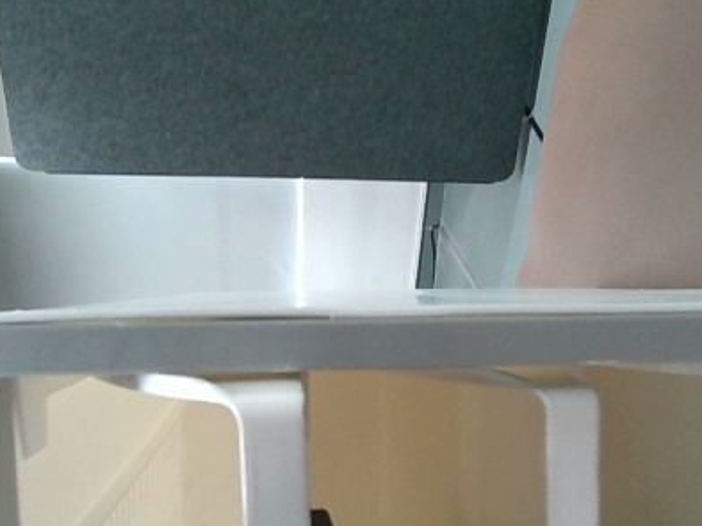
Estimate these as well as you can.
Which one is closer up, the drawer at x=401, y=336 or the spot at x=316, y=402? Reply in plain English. The nearer one is the drawer at x=401, y=336.
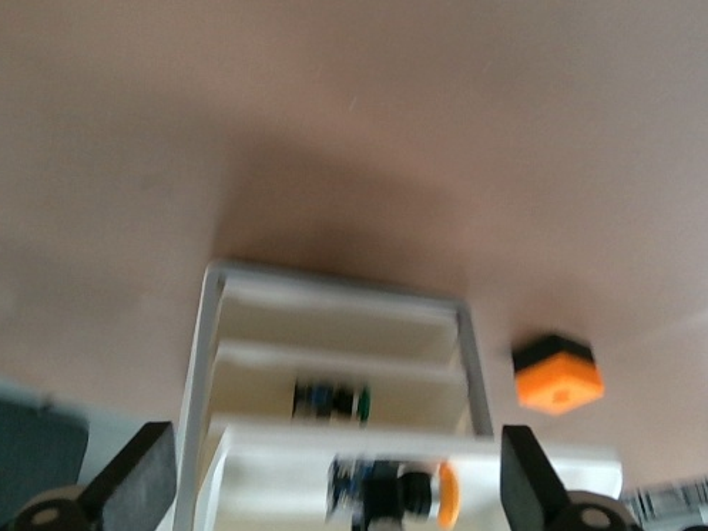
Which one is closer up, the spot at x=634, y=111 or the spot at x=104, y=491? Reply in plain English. The nearer one is the spot at x=104, y=491.
